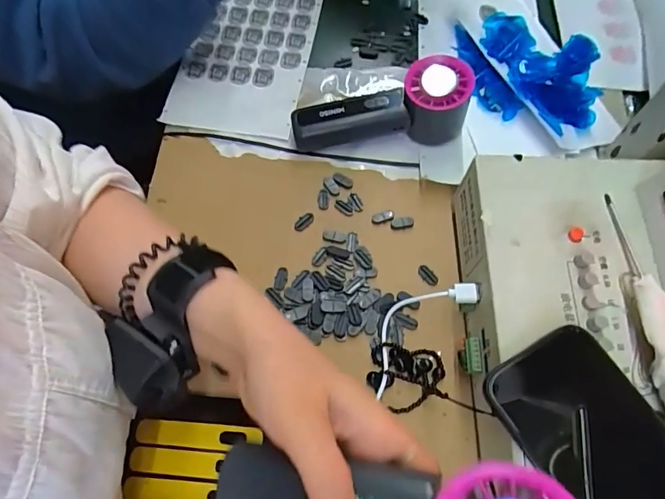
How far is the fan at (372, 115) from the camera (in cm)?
39.8
